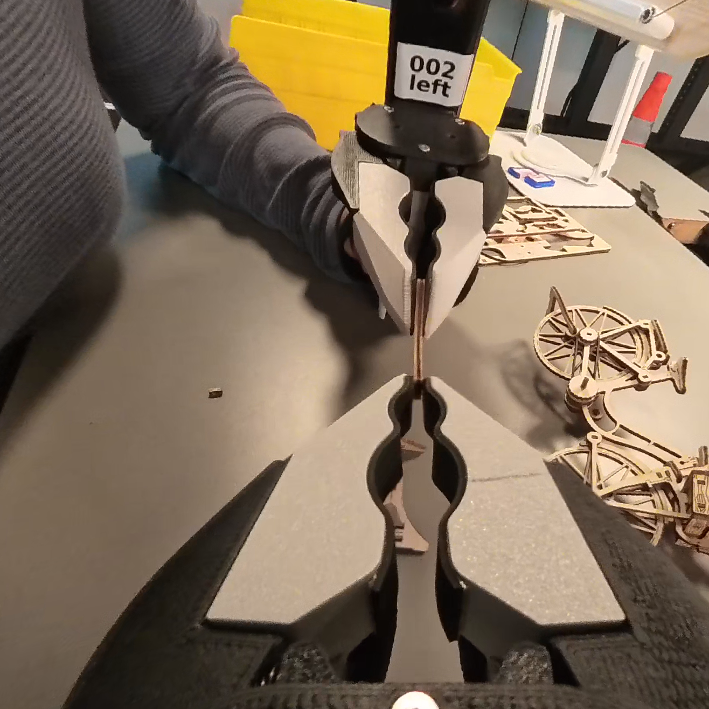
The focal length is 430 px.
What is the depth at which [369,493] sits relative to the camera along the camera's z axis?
8.5 centimetres

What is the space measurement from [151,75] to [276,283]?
18.8 cm

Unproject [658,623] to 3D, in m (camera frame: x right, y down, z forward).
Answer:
(0.045, 0.039, 0.052)

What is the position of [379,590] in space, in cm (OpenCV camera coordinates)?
(0.4, 3.9, 6.6)

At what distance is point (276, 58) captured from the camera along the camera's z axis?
462 millimetres

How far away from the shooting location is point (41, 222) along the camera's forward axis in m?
0.234

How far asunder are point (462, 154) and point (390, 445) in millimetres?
194

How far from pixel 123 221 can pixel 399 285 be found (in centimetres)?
28.0

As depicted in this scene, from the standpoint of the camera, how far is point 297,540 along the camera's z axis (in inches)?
2.98

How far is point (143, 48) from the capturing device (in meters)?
0.373

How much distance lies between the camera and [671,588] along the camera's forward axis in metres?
0.057

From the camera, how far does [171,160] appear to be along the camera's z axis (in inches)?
17.27

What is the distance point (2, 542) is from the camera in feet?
0.610

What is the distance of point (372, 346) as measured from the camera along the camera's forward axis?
0.959 ft

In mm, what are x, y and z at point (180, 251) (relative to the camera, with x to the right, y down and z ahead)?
(-119, -69, 353)
